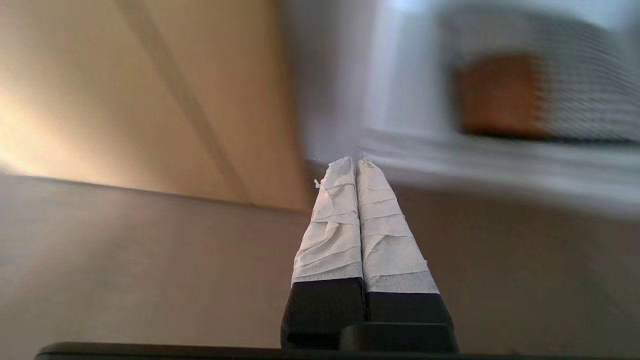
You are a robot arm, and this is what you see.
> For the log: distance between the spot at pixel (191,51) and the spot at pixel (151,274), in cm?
54.8
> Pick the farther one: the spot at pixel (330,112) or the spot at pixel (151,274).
spot at pixel (151,274)
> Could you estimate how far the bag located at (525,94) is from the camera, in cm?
71.2
